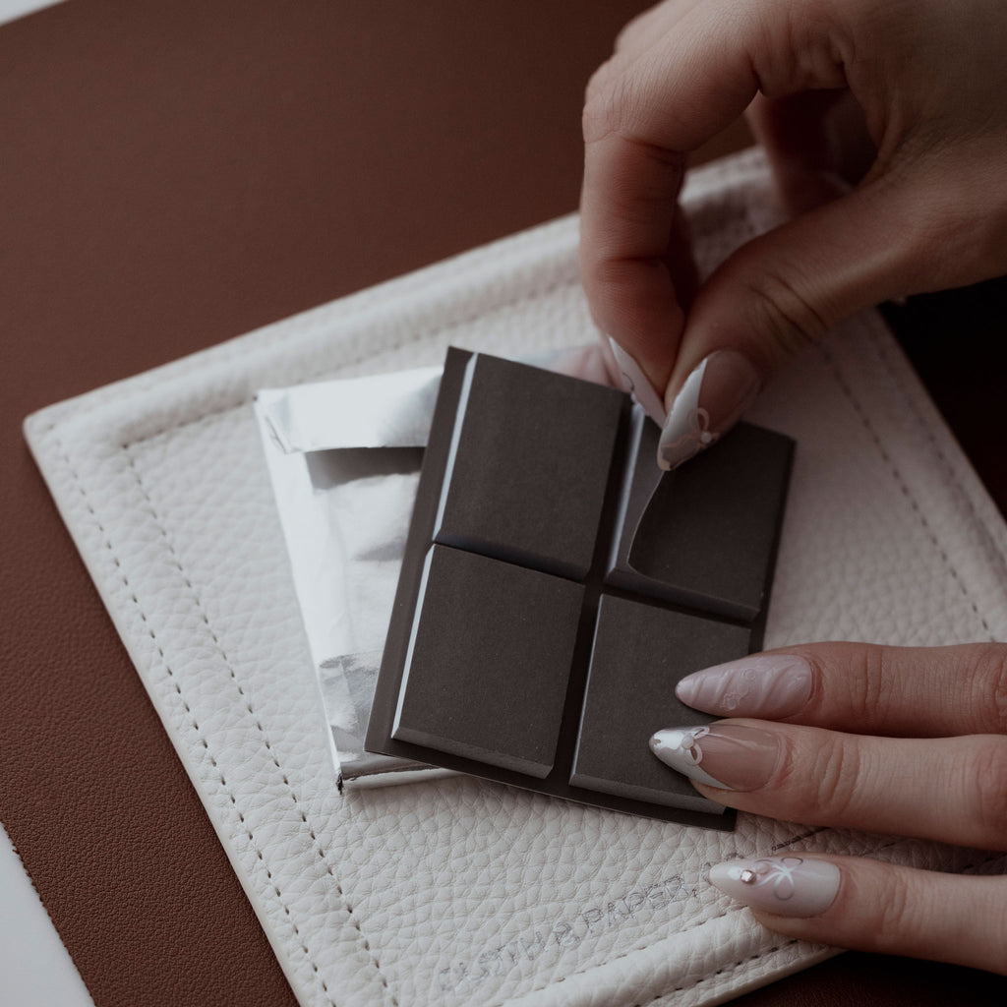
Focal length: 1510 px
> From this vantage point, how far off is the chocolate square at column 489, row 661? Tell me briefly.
The range from the camera to the chocolate square at column 489, row 661 is 236 mm.
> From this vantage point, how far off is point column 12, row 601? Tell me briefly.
The range from the camera to point column 12, row 601 is 247 mm.
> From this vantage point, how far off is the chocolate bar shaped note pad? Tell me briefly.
The range from the camera to the chocolate bar shaped note pad is 245 mm.
